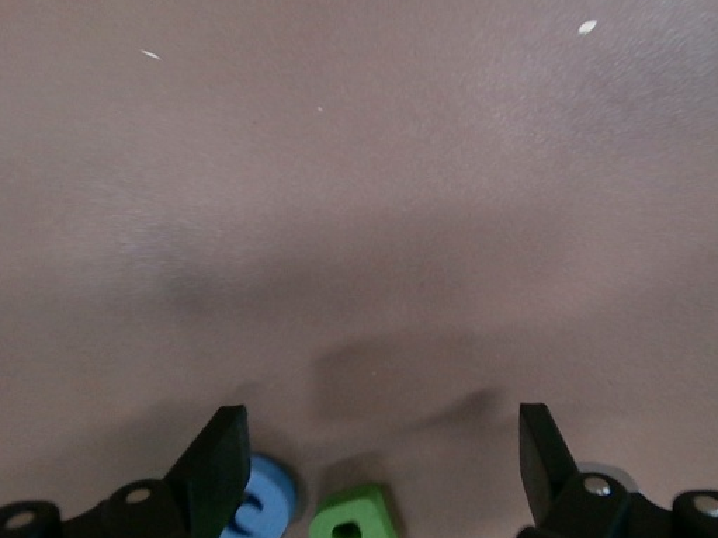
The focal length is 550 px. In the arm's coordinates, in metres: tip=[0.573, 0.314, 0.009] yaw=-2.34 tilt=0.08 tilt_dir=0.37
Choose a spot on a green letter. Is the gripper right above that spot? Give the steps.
Green letter: at (357, 523)
Spot straight below the gripper: (388, 405)
Error right in the image ≈ -0.011 m
Error up in the image ≈ -0.040 m
Image right, in the arm's axes = (cos(yaw), sin(yaw)) = (cos(-2.34), sin(-2.34)) = (-0.696, -0.718)
Image up, in the arm's axes = (-sin(yaw), cos(yaw)) = (0.718, -0.696)
Move = error right × image right + error up × image up = -0.011 × (-0.696, -0.718) + (-0.040) × (0.718, -0.696) = (-0.021, 0.036) m
Target = tip + move = (0.573, 0.314) + (-0.021, 0.036) = (0.552, 0.350) m
Length of the move = √((-0.021)² + 0.036²) = 0.042 m
Lined up (within 0.02 m)? 0.042 ≥ 0.02, so no
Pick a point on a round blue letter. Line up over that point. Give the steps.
Round blue letter: at (262, 510)
Spot straight below the gripper: (388, 405)
Error right in the image ≈ -0.041 m
Error up in the image ≈ -0.034 m
Image right, in the arm's axes = (cos(yaw), sin(yaw)) = (cos(-2.34), sin(-2.34)) = (-0.696, -0.718)
Image up, in the arm's axes = (-sin(yaw), cos(yaw)) = (0.718, -0.696)
Move = error right × image right + error up × image up = -0.041 × (-0.696, -0.718) + (-0.034) × (0.718, -0.696) = (0.004, 0.053) m
Target = tip + move = (0.573, 0.314) + (0.004, 0.053) = (0.577, 0.367) m
Length of the move = √(0.004² + 0.053²) = 0.053 m
Lined up already (within 0.02 m)? 0.053 ≥ 0.02, so no
